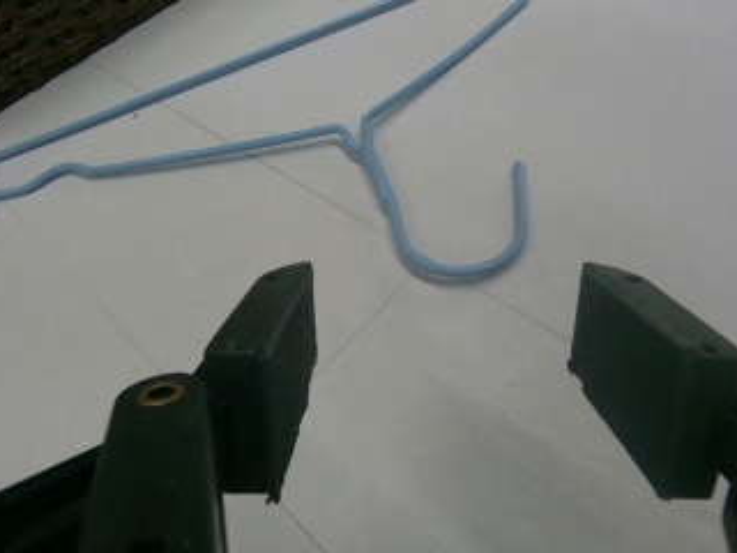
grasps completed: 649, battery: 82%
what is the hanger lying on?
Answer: it's lying on a white surface with thin lines on it.
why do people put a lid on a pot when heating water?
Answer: a lid keeps the heat in, so the water boils faster.
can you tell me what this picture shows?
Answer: a blue wire hanger lies on a white surface, with the two dark jaws of a gripper open in front of it.
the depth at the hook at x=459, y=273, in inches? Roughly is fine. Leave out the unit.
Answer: 7
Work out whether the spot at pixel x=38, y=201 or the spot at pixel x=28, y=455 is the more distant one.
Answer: spot at pixel x=38, y=201
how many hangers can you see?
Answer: there is one hanger.
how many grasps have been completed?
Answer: 649 grasps
